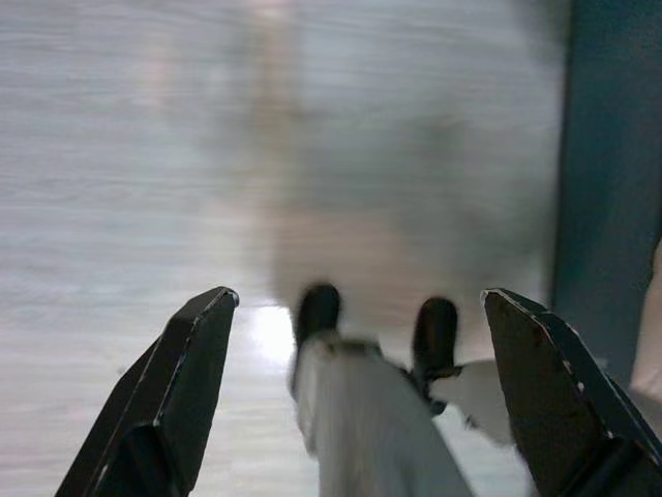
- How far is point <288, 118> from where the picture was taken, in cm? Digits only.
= 62.4
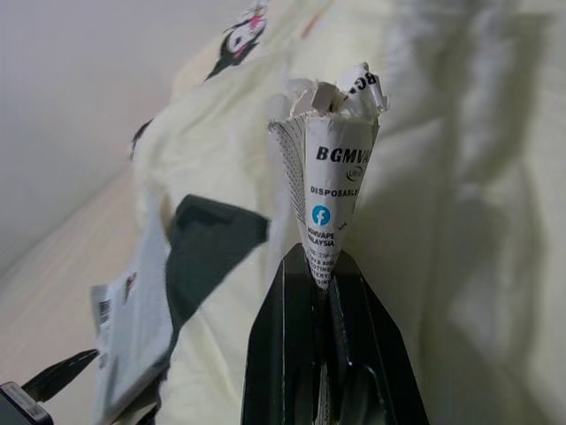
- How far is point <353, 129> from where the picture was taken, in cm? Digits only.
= 6.4
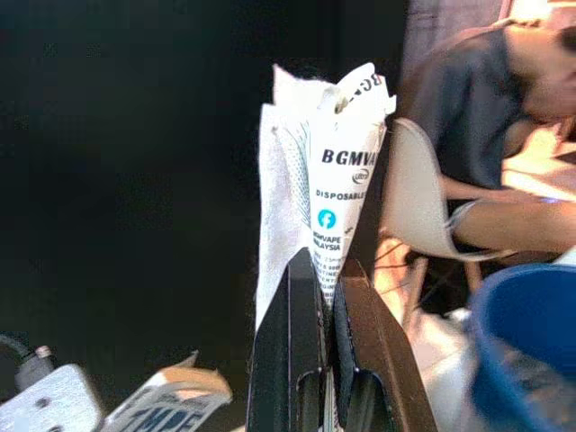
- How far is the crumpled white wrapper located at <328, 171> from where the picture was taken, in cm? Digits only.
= 7.4
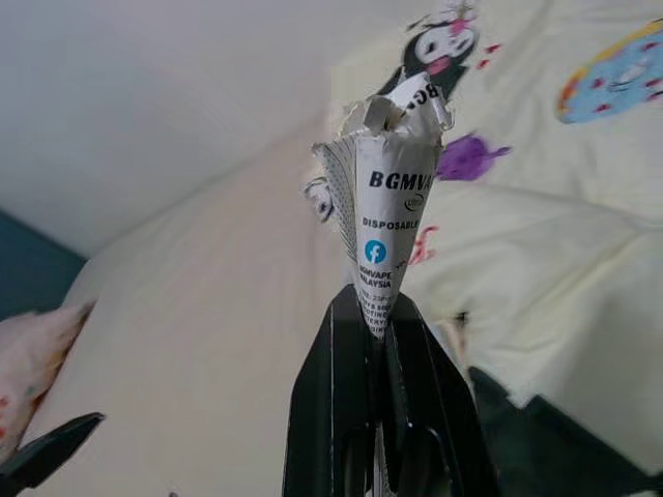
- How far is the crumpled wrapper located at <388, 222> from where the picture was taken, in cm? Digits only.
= 6.8
